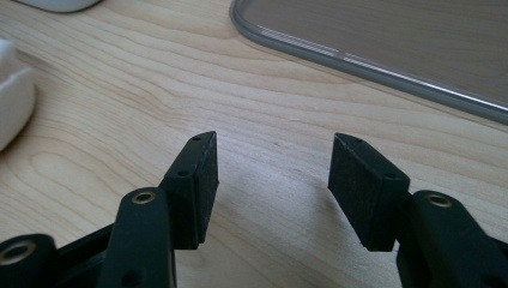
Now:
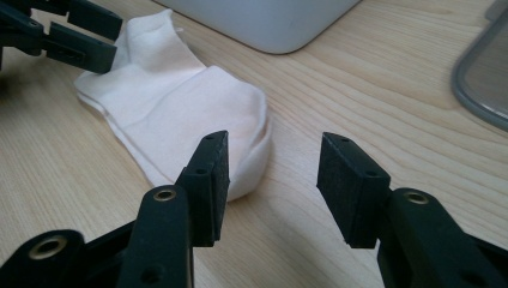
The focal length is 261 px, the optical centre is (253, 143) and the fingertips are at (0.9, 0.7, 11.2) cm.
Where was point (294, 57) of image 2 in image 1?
[88, 13]
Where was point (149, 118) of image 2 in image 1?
out of view
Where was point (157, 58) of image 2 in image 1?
out of view
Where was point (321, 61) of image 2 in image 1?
[117, 13]
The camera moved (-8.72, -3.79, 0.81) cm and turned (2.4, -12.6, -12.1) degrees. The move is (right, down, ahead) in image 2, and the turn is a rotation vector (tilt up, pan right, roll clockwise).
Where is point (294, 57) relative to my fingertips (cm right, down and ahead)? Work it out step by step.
In image 1: (88, 13)
Lens distortion: small
Corrected for the turn = (88, 13) rotated by (-2.4, 12.6, 12.1) degrees = (187, 15)
Shift in x = 187 - 294 = -107 px
Pixels from centre = 187 - 253 = -66 px
Depth = (focal length · move right - pixels from centre · move ahead) / shift = (261 · (-8.72) - (-66) · 0.81) / (-107) = (-2275.92 - (-53.46)) / (-107) = -2222.46 / (-107) = 20.8 cm
Right of the camera = (x - centre x) · depth / focal length = (294 - 253) · 20.8 / 261 = 3.3 cm
Down from the camera = (y - centre y) · depth / focal length = (57 - 143) · 20.8 / 261 = -6.9 cm
Offset = (right, down, depth) - fingertips = (3.3, -6.9, 20.8) - (0.9, 0.7, 11.2) = (2.4, -7.6, 9.6) cm
Between the fingers? no
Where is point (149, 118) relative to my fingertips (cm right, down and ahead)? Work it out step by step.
In image 1: out of view, so can't triangulate
Depth ≈ 17.8 cm
Right of the camera = (x - centre x) · depth / focal length = (149 - 253) · 17.8 / 261 = -7.1 cm
Down from the camera = (y - centre y) · depth / focal length = (118 - 143) · 17.8 / 261 = -1.7 cm
Offset = (right, down, depth) - fingertips = (-7.1, -1.7, 17.8) - (0.9, 0.7, 11.2) = (-8.0, -2.4, 6.6) cm
Between the fingers? no
